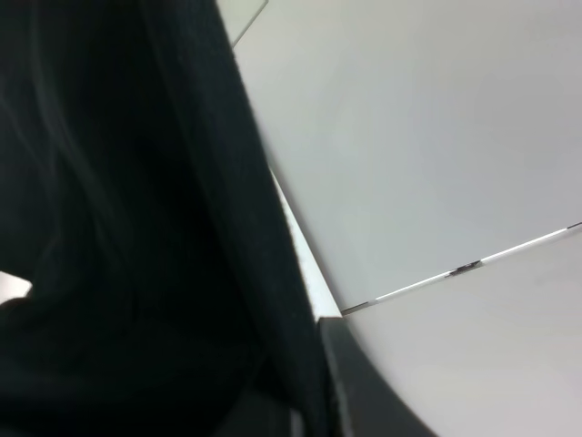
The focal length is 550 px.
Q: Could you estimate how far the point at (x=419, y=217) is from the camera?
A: 638 mm from the camera.
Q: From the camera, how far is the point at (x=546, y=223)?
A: Looks like 540 mm.
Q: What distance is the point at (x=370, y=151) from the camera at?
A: Estimated at 664 mm.
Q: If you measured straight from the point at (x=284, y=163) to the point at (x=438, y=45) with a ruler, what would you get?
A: Straight line: 280 mm.
